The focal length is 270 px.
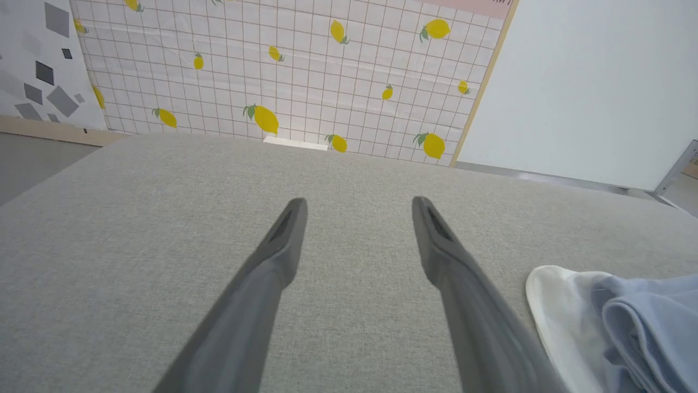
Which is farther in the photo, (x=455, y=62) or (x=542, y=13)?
(x=542, y=13)

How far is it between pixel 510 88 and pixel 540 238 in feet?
3.067

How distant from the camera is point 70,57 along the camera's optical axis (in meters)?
0.794

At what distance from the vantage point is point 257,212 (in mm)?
269

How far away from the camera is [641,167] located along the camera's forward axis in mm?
1200

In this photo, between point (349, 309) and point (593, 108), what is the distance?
138.6 centimetres

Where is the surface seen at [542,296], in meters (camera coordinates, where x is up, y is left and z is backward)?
(-0.097, -0.171, -0.226)

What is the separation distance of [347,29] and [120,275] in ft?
2.591

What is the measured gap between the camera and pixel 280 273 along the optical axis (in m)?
0.079

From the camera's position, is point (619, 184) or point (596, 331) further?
point (619, 184)

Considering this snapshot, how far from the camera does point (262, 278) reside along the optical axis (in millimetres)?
72

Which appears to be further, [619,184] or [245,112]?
[619,184]

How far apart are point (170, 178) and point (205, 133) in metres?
0.728

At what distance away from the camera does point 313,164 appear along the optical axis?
379 mm

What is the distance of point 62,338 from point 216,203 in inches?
5.84

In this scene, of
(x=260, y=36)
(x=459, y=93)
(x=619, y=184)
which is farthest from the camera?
(x=619, y=184)

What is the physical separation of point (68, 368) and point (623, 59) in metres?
1.569

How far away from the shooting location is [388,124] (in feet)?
3.000

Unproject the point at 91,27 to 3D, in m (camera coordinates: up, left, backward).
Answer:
(0.476, 0.772, -0.751)

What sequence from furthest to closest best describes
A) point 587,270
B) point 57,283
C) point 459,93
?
point 459,93 → point 587,270 → point 57,283

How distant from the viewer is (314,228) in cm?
25.9

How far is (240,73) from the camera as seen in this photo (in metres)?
0.828

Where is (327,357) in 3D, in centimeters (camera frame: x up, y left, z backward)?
(-11.0, 1.3, -16.8)
